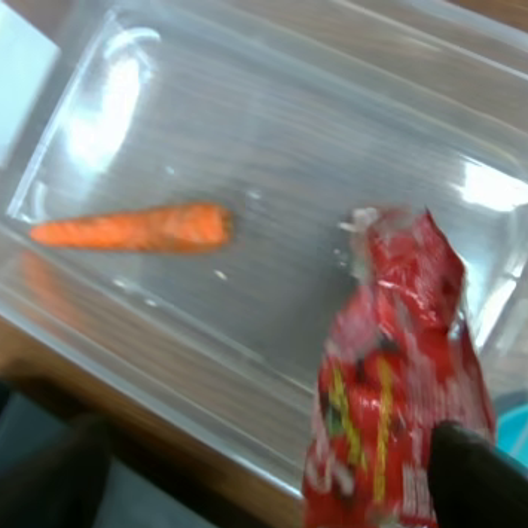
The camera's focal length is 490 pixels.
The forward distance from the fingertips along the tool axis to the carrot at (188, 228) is 18.0 centimeters.
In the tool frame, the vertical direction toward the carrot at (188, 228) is down.
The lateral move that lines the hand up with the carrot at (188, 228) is 4.5 centimeters to the left.
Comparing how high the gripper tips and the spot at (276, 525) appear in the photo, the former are higher.
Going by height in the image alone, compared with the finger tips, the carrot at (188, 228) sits higher.
